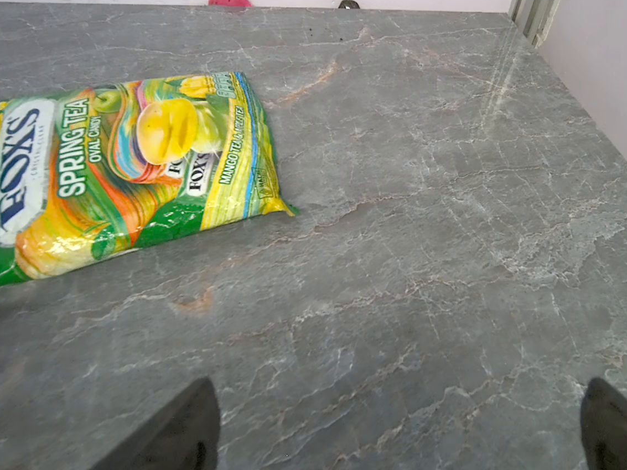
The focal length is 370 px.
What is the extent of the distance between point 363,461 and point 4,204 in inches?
7.86

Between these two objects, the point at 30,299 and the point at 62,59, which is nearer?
the point at 30,299

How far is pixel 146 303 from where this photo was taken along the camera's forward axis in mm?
210

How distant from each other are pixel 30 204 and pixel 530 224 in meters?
0.271

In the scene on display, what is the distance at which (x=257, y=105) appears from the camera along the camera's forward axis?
0.828 feet

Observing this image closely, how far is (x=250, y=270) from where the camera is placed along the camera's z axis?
216 millimetres

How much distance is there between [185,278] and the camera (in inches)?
8.52

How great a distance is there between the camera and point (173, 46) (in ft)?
1.131

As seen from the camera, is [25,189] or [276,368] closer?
[276,368]

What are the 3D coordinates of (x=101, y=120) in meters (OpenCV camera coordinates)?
(-0.113, -0.061, 0.231)

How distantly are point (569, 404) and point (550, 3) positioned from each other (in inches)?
15.18

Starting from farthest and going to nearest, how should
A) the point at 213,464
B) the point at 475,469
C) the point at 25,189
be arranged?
the point at 25,189
the point at 475,469
the point at 213,464

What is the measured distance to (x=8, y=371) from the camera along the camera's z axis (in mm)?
198

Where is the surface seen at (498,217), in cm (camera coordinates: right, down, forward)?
(12.0, -1.1, 22.1)

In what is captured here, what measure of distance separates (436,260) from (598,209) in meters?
0.125

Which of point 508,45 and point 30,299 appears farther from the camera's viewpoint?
point 508,45

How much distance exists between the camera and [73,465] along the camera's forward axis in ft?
0.574

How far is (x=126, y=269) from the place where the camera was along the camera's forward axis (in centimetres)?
22.2

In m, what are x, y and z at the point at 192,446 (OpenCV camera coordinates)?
(-0.025, 0.044, 0.098)

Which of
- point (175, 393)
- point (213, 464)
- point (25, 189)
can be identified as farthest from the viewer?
point (25, 189)

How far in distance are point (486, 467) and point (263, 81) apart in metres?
0.285

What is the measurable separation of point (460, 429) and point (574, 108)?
273 millimetres

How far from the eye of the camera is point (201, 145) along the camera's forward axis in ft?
0.734
